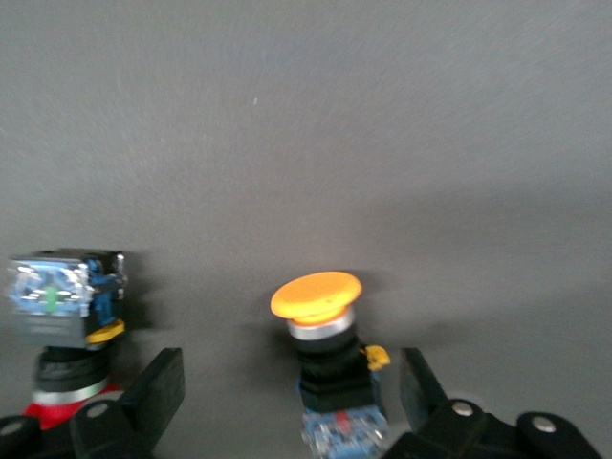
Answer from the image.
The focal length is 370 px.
> orange-yellow capped button visible? (Y/N)
Y
> What depth does the camera see the spot at pixel (366,54) at?
Maybe 15.9 cm.
> Could you estimate how far the spot at pixel (247,126) is from the camera?
It's 16.7 cm away.
